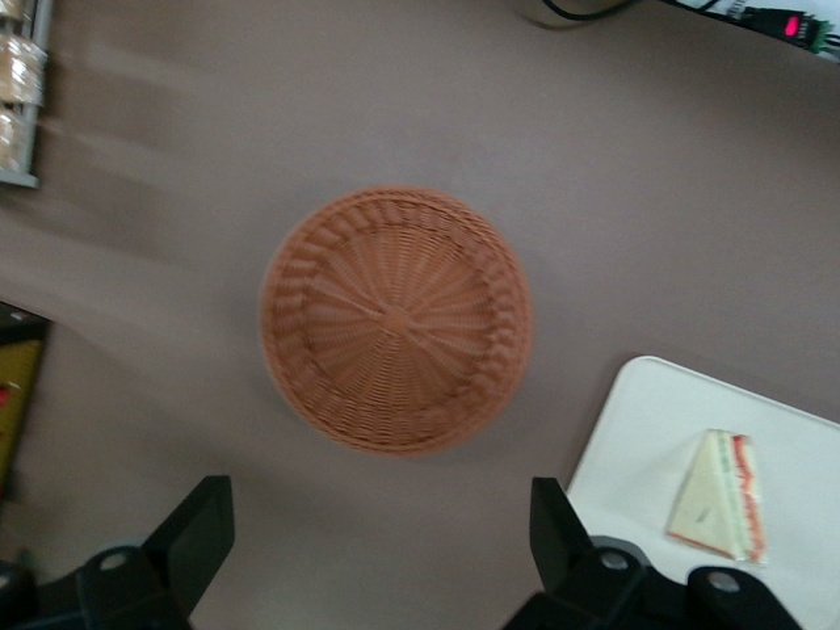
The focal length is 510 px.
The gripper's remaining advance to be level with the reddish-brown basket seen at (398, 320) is 17 inches.
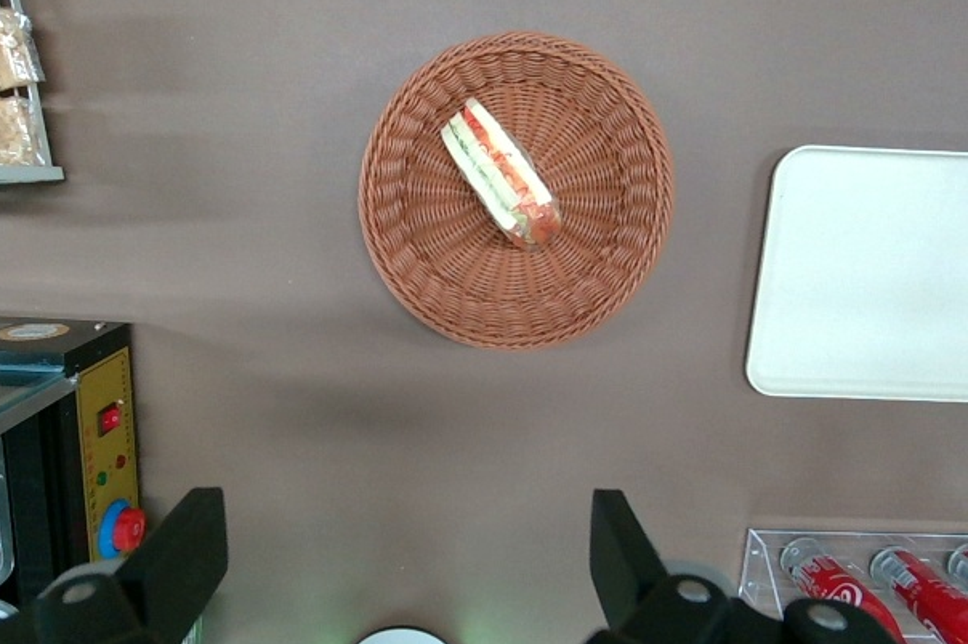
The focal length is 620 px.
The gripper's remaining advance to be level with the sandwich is 15 inches.
